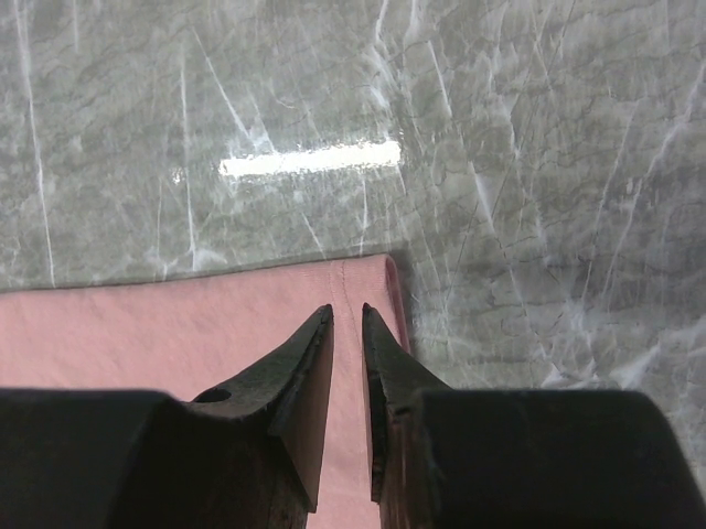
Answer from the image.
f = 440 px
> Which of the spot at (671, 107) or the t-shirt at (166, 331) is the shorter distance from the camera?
the spot at (671, 107)
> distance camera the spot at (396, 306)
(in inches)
around 7.2 in
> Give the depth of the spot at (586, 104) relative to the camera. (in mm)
around 137 mm
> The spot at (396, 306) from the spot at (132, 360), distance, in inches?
around 7.0 in
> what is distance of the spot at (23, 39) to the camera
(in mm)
around 228 mm
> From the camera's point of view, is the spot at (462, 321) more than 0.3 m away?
no
